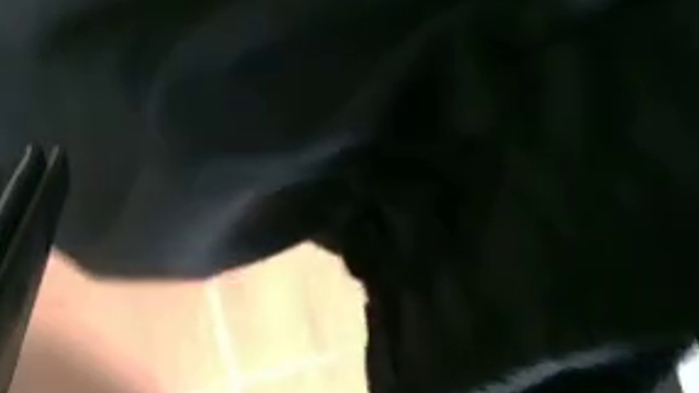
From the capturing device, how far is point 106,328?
1.17 meters

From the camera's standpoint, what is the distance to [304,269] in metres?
1.33

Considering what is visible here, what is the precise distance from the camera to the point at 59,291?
1.15m

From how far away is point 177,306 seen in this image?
48.27 inches
